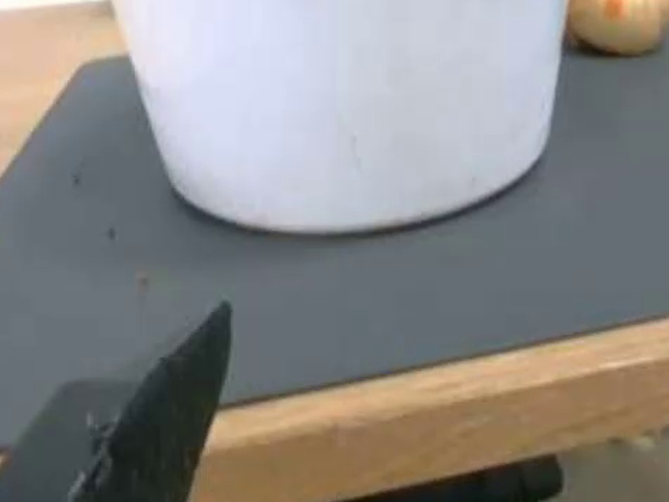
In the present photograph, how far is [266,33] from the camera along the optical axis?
0.830 feet

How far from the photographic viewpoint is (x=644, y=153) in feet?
1.074

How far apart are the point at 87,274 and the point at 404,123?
0.133 metres

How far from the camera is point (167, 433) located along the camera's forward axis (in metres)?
0.112

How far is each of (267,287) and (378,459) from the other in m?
0.072

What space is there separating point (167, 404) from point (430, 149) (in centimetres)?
18.1

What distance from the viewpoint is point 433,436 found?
0.221 meters

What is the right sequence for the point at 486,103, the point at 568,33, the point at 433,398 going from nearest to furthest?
1. the point at 433,398
2. the point at 486,103
3. the point at 568,33

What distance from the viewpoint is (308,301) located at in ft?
0.842

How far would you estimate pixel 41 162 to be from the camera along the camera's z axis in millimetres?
395

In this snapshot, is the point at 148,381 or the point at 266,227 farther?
the point at 266,227

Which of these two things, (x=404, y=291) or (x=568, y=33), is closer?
(x=404, y=291)

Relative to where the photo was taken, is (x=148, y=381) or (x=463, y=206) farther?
(x=463, y=206)

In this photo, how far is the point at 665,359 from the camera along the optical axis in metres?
0.217

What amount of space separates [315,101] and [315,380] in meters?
0.082

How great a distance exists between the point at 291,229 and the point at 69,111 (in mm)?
230

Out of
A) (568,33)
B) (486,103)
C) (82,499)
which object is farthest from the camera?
(568,33)

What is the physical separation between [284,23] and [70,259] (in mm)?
122

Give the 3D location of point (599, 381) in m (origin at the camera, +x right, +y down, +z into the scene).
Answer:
(0.088, 0.032, 0.218)

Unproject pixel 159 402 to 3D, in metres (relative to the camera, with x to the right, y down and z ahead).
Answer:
(-0.027, 0.018, 0.110)

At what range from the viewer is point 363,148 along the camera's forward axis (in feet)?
0.881

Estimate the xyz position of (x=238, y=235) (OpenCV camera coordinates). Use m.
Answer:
(-0.040, -0.004, 0.302)

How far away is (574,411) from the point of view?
0.222m
